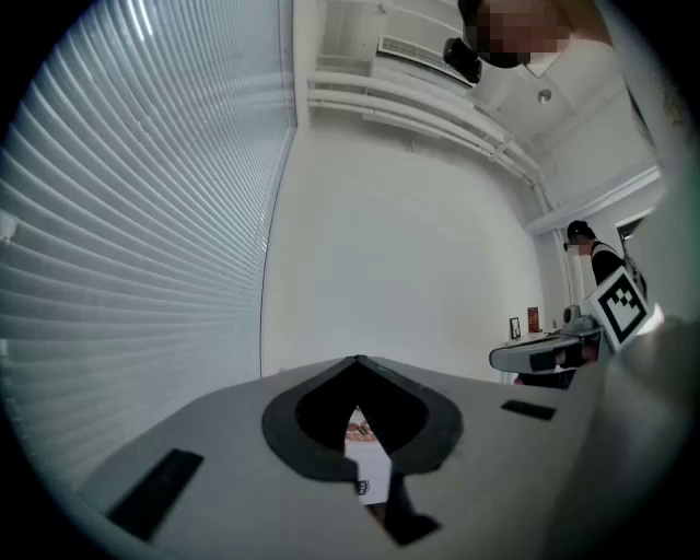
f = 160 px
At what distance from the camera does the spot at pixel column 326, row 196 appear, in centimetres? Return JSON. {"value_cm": 114.9}
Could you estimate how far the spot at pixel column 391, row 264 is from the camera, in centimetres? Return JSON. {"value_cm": 111.1}
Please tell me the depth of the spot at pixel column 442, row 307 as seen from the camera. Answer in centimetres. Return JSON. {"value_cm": 110.5}
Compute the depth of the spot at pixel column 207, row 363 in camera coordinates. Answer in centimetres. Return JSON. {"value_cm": 33.5}
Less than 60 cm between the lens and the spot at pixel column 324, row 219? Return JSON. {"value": false}
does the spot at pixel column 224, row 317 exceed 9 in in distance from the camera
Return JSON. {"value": true}
